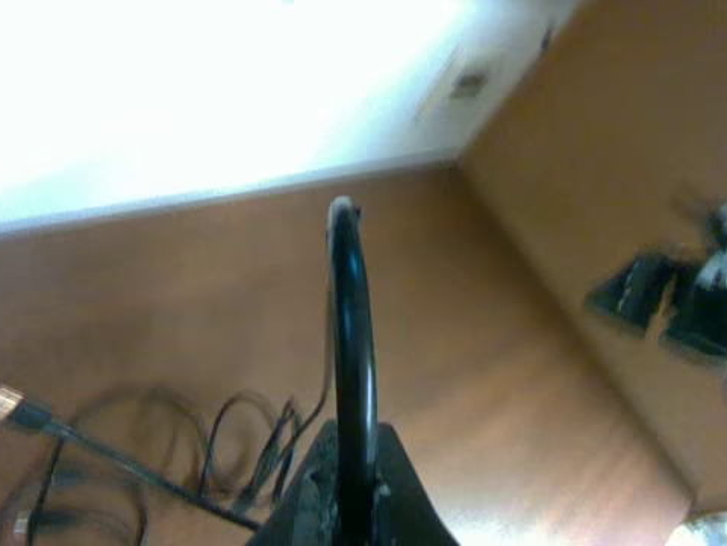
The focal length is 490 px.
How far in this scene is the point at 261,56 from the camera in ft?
1.879

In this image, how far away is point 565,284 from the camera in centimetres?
97.2

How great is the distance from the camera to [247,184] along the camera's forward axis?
768 millimetres

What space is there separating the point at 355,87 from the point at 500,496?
2.014 feet

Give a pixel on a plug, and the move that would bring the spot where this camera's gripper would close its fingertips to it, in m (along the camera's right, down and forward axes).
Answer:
(3, 407), offset (-0.357, 0.099, 0.390)

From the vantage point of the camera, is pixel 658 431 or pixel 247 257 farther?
pixel 658 431

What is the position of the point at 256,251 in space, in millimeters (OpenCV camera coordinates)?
(-153, -31, 707)

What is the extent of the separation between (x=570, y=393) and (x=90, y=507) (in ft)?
2.358

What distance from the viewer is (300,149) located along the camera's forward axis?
77.7cm

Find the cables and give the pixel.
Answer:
(329,372)

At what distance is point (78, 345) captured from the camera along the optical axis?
0.543 metres

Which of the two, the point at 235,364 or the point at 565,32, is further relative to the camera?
the point at 565,32

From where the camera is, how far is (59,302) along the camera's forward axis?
55.8 cm

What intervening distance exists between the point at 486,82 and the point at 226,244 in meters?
0.554

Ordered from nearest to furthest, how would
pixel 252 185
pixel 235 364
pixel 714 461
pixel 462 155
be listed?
pixel 235 364
pixel 252 185
pixel 714 461
pixel 462 155

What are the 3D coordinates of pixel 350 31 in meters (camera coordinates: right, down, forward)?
(-0.016, -0.300, 0.608)

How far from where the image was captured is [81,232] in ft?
1.998

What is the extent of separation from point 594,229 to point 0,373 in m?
0.919

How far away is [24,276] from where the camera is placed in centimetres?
55.4
